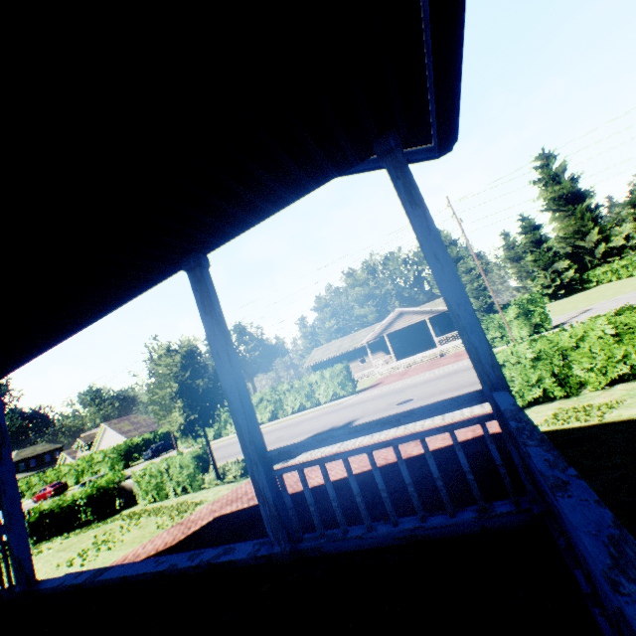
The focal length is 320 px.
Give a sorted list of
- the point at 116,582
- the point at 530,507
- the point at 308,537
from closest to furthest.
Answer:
the point at 530,507, the point at 308,537, the point at 116,582

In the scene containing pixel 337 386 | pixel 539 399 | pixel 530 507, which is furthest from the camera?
pixel 337 386

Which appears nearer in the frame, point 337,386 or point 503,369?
point 503,369

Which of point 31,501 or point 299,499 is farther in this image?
point 31,501

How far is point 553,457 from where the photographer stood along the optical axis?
4.01 feet

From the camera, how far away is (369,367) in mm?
42875

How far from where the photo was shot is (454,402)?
273cm

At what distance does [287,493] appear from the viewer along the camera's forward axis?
3.37 metres

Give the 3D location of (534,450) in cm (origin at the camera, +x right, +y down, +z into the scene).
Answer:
(90, 55, 133)

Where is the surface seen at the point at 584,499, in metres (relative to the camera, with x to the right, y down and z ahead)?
(0.78, 0.53, 0.93)

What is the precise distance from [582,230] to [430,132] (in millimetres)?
79724

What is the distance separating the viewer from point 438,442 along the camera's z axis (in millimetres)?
8734

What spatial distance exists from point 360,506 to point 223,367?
2008mm

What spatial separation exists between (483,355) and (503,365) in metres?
9.22

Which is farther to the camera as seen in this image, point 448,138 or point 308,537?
point 308,537

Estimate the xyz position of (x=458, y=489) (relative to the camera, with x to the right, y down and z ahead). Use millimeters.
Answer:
(2365, 2883, 5348)

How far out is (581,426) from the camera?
672 cm

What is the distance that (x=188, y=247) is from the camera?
3600mm

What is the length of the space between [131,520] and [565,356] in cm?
1540

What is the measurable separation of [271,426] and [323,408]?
507 cm

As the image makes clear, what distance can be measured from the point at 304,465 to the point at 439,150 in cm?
351

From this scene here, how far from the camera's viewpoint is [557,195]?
212 feet

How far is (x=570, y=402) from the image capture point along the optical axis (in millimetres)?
8586
